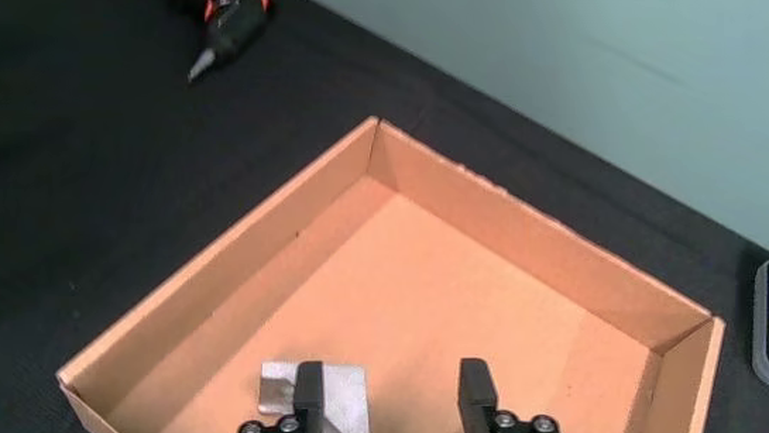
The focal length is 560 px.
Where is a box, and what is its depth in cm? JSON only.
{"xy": [390, 264], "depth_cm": 29.3}
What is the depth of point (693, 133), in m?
0.60
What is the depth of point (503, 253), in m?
0.31
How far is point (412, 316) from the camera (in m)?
0.27
